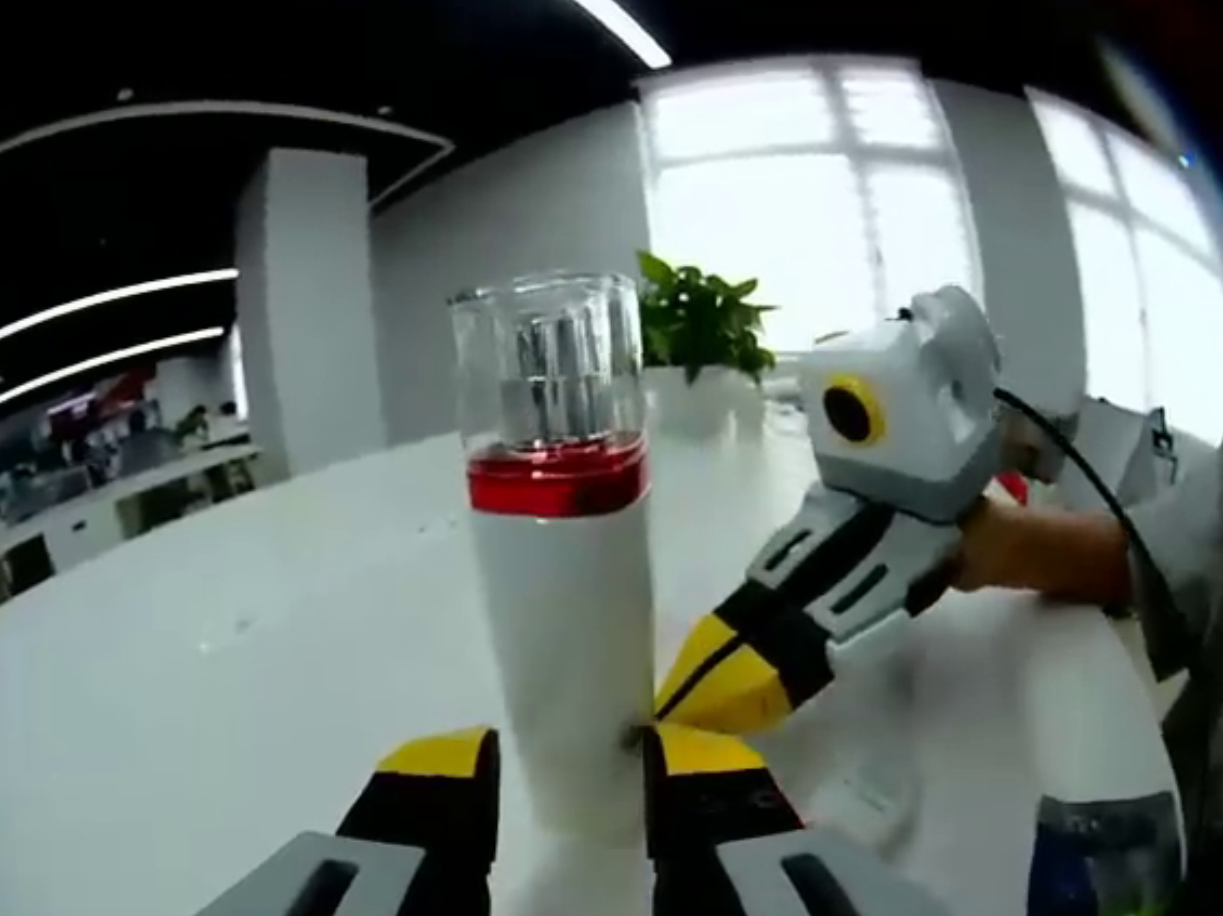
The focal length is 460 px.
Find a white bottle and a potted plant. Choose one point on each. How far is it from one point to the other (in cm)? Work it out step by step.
White bottle: pixel (553, 436), depth ≈ 8.6 cm
Potted plant: pixel (706, 362), depth ≈ 79.9 cm
Difference across the image ≈ 39.2 cm
Depth difference = 79.9 - 8.6 = 71.3 cm
Distance = √(difference across the image² + depth difference²) = √(39.2² + 71.3²) = 81.4 cm
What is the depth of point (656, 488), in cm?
52.5
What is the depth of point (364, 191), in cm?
223.0
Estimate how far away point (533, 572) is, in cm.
9.5
